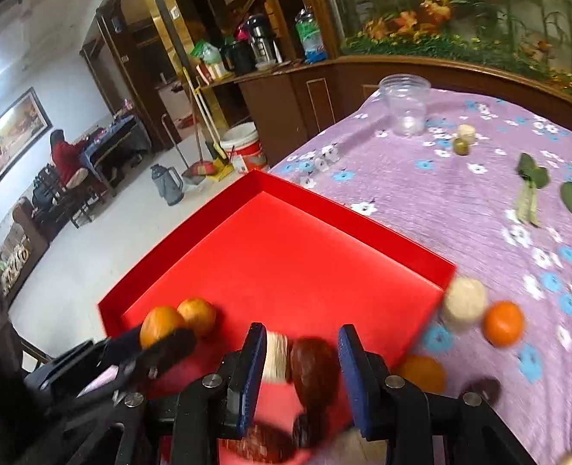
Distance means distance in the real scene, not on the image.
Question: how far between pixel x=360, y=92 and pixel x=367, y=76
Answer: 0.11 metres

Question: what is distance between pixel x=146, y=260 and pixel x=244, y=92
Answer: 1.54 metres

Question: What's the z-distance of pixel x=360, y=92 from the camera?
Answer: 1.22 metres

Question: I need to know which is nearer the camera, pixel x=270, y=220 or pixel x=103, y=132.
Answer: pixel x=270, y=220

Question: Depth ordering question: pixel x=89, y=190 in front of pixel x=367, y=76 relative to the camera?
Answer: no

Question: What's the length of the vector from pixel x=89, y=190 to pixel x=103, y=132?
Answer: 0.86 metres

